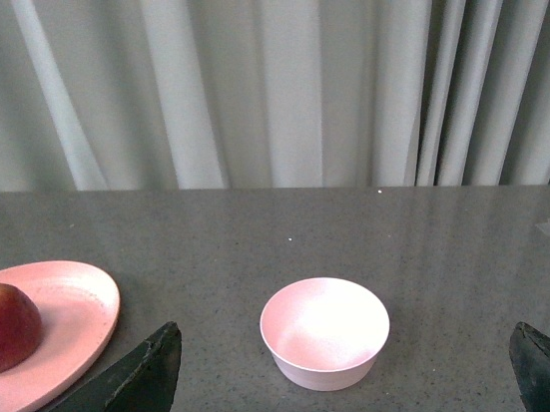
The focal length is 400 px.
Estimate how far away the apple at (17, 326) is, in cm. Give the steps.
Real span ≈ 7.1 cm
Opposite edges: (17, 288), (17, 363)
Apparent span = 363 − 288 = 75 px
Distance = focal length × real span ÷ apparent span = 400 × 7.1 ÷ 75 = 37.9 cm
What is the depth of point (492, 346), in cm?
39.9
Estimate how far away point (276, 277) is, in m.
0.497
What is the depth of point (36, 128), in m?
0.685
